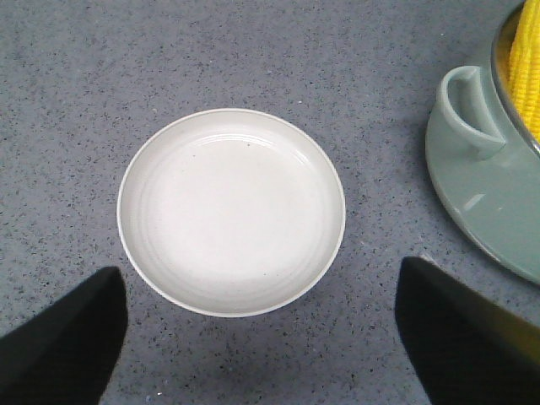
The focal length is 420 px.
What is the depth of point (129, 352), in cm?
32.3
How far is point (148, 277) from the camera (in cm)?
32.5
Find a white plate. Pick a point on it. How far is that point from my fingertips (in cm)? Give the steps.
Where the fingertips would meet: pixel (261, 289), depth ≈ 12.0 cm
White plate: pixel (231, 200), depth ≈ 37.8 cm
Ahead = object depth − fingertip depth = 37.8 − 12.0 = 25.8 cm
Right of the fingertips ≈ -2.6 cm
Down from the fingertips ≈ -1.6 cm
Straight-line distance = √(ahead² + right² + down²) = √(25.8² + (-2.6)² + (-1.6)²) = 26.0 cm
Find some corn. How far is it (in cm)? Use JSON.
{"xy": [524, 63], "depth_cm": 31.6}
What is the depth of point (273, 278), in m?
0.347
